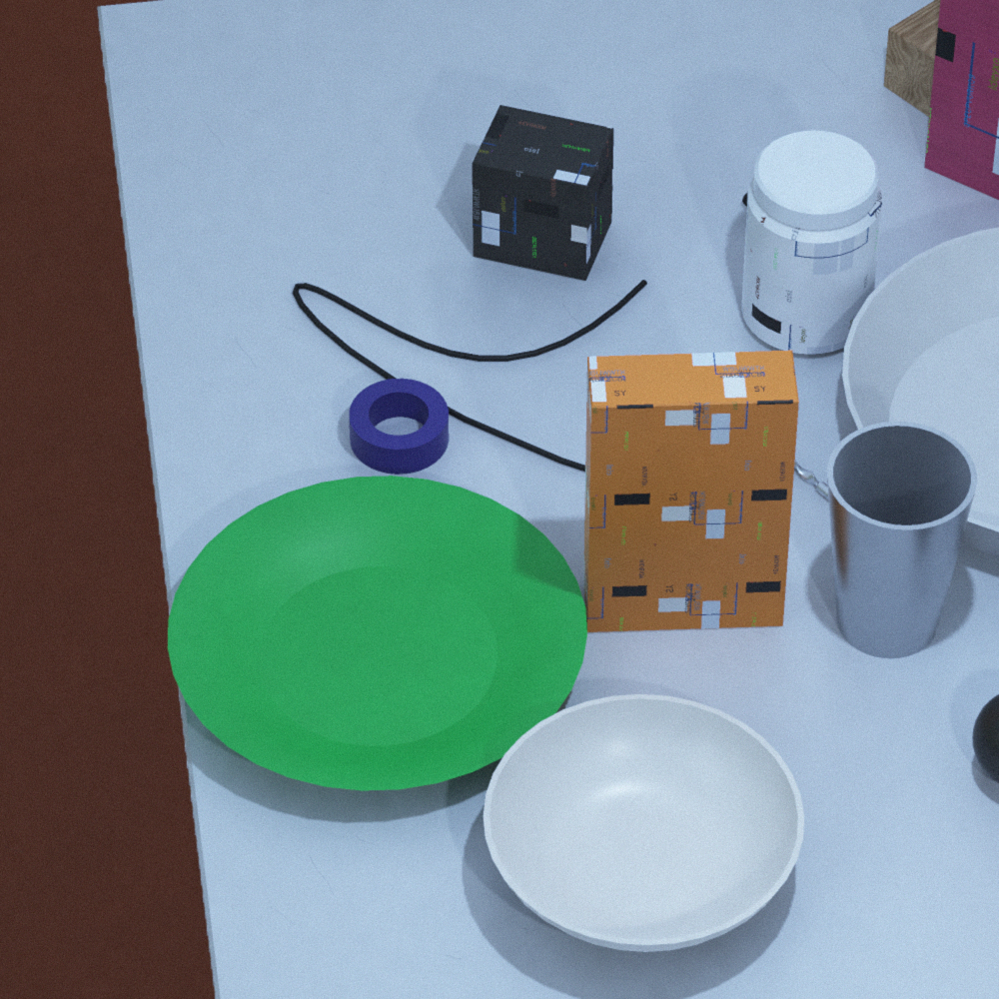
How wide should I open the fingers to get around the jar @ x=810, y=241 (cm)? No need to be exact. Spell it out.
Seven centimetres
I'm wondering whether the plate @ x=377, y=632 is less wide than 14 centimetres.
No
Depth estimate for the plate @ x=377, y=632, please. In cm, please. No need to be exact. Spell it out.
Two hundred seven centimetres
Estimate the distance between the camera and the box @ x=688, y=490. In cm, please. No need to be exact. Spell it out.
Two hundred centimetres
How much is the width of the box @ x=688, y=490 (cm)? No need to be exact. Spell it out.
Ten centimetres
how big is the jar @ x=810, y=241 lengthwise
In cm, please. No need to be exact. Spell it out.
Twelve centimetres
